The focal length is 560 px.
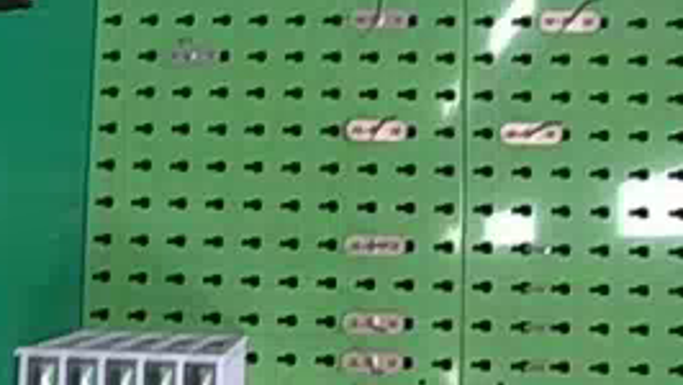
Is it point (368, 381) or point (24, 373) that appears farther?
point (368, 381)

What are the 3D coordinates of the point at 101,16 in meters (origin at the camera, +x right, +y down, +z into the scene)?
(-0.328, -0.240, 0.749)

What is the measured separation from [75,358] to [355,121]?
438 millimetres

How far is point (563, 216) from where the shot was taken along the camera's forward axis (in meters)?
0.760

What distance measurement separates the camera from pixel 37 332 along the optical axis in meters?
0.593

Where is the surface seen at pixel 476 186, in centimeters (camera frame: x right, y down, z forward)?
(17.4, -0.7, 73.4)

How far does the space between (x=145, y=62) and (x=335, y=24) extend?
0.265 meters

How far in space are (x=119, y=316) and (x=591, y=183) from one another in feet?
2.098

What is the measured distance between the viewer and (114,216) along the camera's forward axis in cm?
71.8

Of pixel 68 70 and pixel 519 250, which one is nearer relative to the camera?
pixel 68 70

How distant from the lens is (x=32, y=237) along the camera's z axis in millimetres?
582

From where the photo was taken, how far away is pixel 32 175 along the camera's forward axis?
0.585 meters

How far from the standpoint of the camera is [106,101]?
0.736 m

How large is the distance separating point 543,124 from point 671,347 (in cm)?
32.7

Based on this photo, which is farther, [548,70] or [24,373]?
[548,70]

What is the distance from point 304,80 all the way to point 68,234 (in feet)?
1.186

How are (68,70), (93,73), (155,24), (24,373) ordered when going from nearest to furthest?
(24,373), (68,70), (93,73), (155,24)

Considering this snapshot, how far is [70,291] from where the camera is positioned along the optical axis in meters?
0.671

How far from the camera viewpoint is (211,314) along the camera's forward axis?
0.722 m

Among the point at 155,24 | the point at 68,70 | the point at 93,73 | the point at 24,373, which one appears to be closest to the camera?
the point at 24,373

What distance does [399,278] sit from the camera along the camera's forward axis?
717 mm

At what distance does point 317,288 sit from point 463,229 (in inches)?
8.03

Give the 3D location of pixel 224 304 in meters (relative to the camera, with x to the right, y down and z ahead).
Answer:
(-0.153, 0.146, 0.708)
